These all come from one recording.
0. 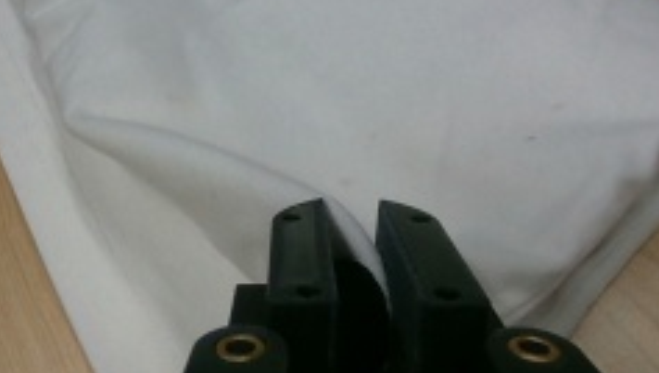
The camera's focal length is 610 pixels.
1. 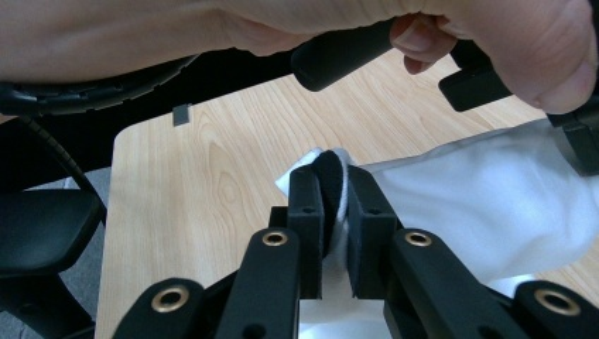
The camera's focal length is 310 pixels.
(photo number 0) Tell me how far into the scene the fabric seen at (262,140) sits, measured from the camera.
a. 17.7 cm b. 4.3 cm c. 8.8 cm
a. 17.7 cm
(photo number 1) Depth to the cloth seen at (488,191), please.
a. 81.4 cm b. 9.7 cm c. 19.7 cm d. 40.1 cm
b. 9.7 cm
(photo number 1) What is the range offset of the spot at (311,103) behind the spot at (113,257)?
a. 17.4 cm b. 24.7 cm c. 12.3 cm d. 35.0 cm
c. 12.3 cm
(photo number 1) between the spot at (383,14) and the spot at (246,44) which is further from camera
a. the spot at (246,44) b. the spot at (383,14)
a. the spot at (246,44)
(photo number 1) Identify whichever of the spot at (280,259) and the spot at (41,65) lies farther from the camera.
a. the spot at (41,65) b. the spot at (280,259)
a. the spot at (41,65)
